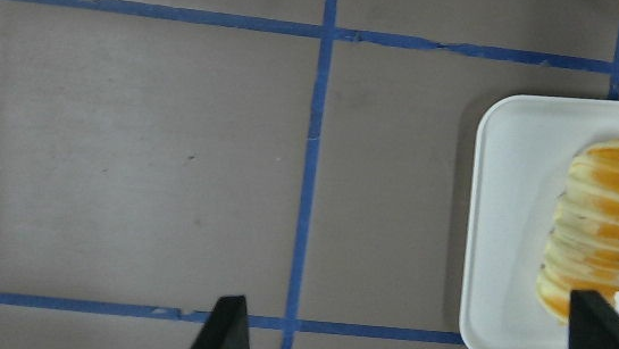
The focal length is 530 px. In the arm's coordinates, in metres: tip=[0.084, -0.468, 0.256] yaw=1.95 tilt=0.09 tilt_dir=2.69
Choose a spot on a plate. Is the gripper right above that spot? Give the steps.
Plate: pixel (530, 135)
Spot straight below the gripper: (360, 172)
Gap right in the picture ≈ 0.139 m
Gap up in the picture ≈ 0.027 m
Picture right, in the arm's axes = (cos(yaw), sin(yaw)) = (cos(1.95), sin(1.95)) = (-0.370, 0.929)
Picture up, in the arm's axes = (-sin(yaw), cos(yaw)) = (-0.929, -0.370)
Move = gap right × picture right + gap up × picture up = 0.139 × (-0.370, 0.929) + 0.027 × (-0.929, -0.370) = (-0.077, 0.119) m
Target = tip + move = (0.084, -0.468) + (-0.077, 0.119) = (0.007, -0.349) m
Distance to move = √((-0.077)² + 0.119²) = 0.142 m
Lined up (within 0.02 m)? 0.142 ≥ 0.02, so no
